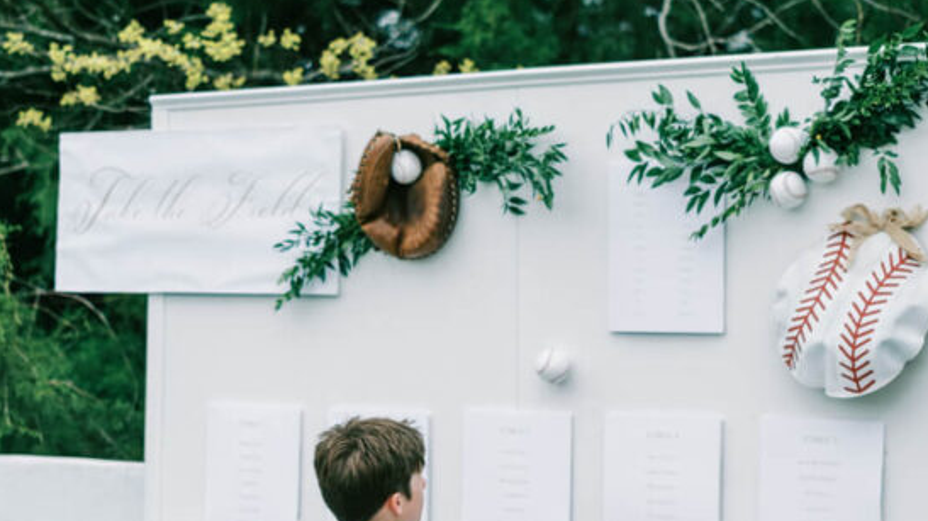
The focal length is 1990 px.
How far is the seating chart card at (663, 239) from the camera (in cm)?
408.6
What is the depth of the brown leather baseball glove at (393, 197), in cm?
434.4
